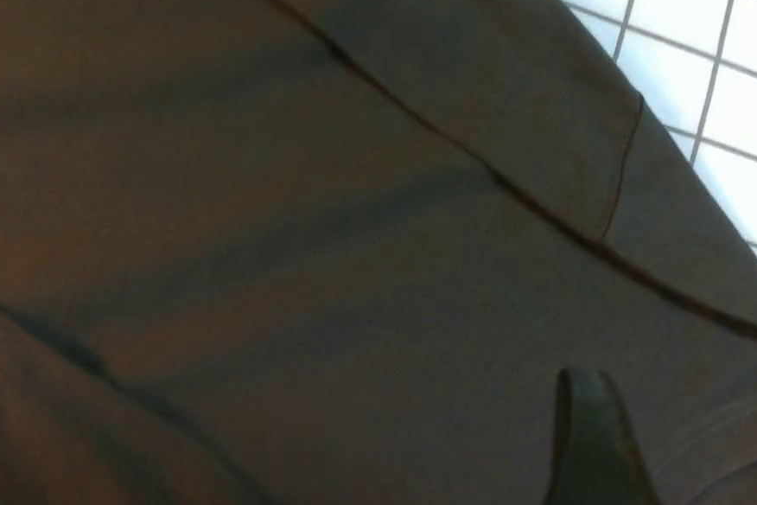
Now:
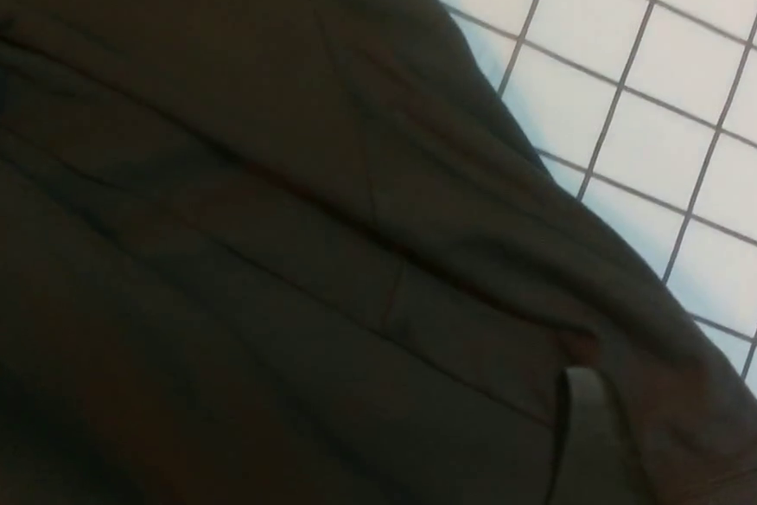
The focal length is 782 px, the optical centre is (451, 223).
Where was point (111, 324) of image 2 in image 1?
[98, 458]
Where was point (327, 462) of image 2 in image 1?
out of view
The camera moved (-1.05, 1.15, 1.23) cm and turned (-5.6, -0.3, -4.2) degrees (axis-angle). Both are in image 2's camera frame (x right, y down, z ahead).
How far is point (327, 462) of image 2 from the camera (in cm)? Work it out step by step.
In image 1: out of view, so can't triangulate
Estimated depth ≈ 30.2 cm
